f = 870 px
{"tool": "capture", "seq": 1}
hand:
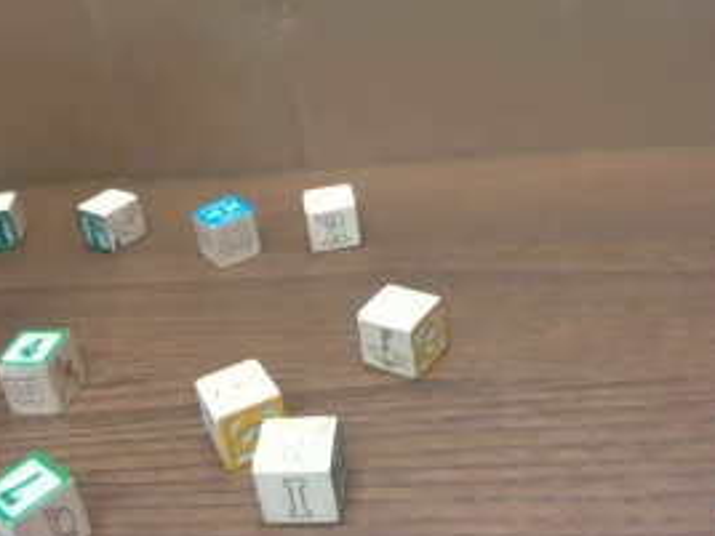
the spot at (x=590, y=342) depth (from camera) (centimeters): 42.3
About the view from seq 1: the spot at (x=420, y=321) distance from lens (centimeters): 40.6
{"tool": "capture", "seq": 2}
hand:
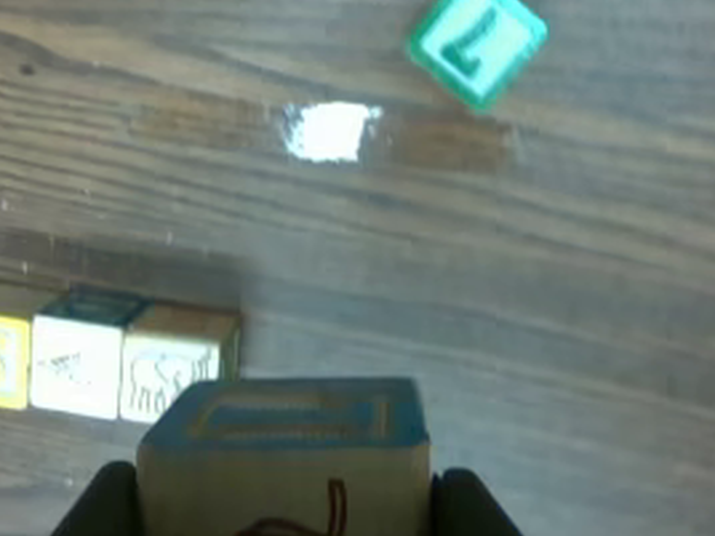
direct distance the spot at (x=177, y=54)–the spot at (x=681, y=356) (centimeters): 18.7
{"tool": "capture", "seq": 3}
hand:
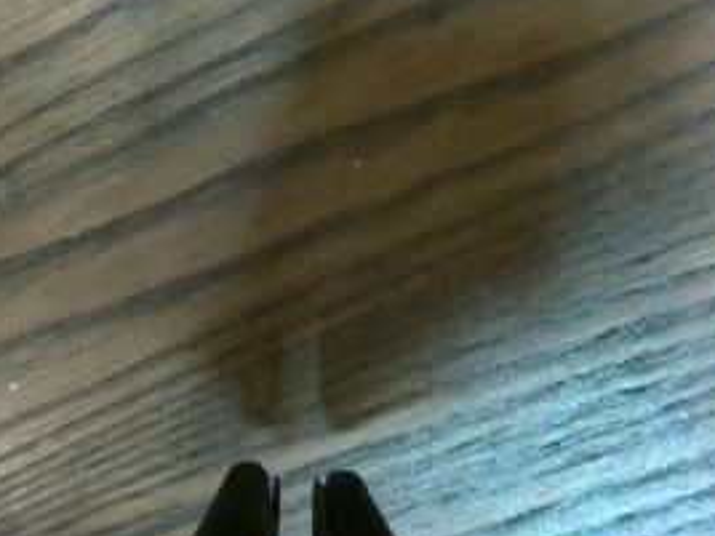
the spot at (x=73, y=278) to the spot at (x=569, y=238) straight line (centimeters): 6.0
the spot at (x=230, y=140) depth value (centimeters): 9.8
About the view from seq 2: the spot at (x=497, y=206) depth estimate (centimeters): 27.4
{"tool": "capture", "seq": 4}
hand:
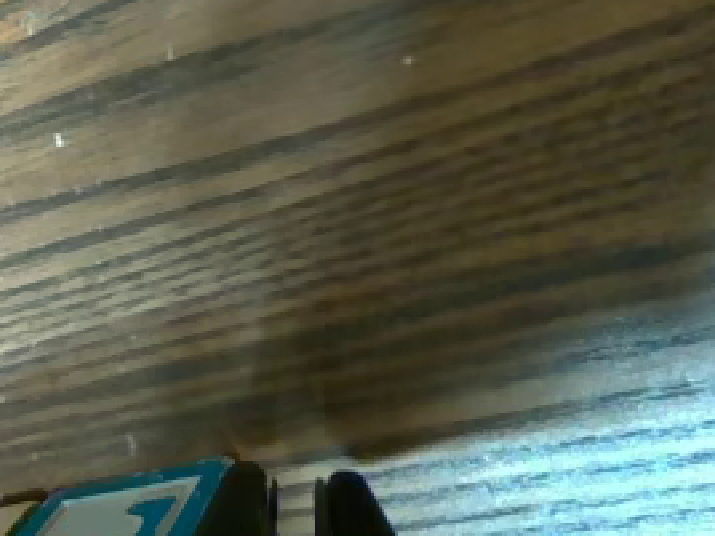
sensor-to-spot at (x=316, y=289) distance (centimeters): 9.9
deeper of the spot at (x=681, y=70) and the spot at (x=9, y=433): spot at (x=9, y=433)
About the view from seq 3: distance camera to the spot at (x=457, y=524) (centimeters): 11.4
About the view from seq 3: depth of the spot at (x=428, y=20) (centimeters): 9.2
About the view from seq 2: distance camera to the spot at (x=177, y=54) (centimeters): 27.1
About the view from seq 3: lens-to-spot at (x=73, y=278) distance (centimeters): 10.5
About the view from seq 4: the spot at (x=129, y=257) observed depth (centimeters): 10.2
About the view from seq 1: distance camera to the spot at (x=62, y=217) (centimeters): 63.8
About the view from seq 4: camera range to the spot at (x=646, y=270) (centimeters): 9.0
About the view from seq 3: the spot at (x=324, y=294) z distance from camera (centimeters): 10.4
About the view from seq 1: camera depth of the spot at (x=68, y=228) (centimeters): 61.7
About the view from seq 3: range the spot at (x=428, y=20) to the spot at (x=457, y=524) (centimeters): 6.4
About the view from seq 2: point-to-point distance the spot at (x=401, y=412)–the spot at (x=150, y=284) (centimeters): 21.1
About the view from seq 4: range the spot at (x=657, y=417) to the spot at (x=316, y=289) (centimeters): 4.0
